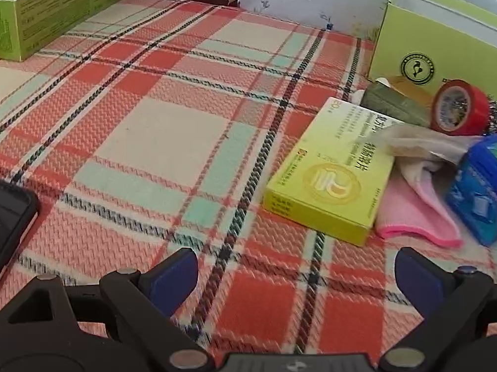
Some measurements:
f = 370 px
Before the grasp: does the yellow box at x=329, y=183 fit within a 100 millimetres grip aperture?
Options: Yes | No
Answer:
Yes
What distance is the tape at x=461, y=108 from the camera at?
Options: 505 millimetres | 255 millimetres | 65 millimetres | 129 millimetres
Answer:
255 millimetres
